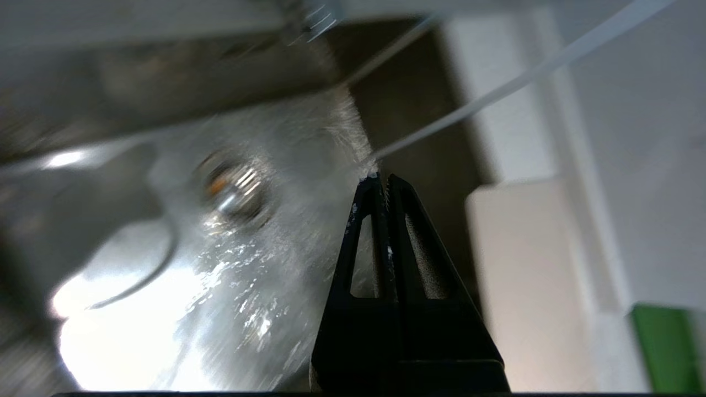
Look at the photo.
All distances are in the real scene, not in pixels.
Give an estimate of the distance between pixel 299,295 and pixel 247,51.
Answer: 0.329 m.
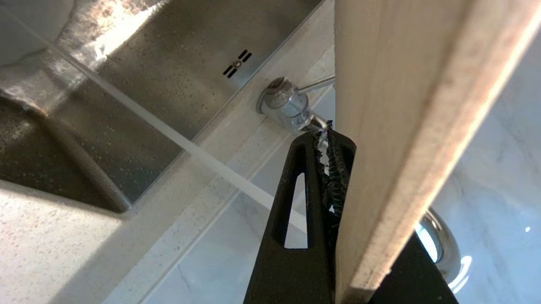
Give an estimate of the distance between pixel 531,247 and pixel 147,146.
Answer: 0.577 m.
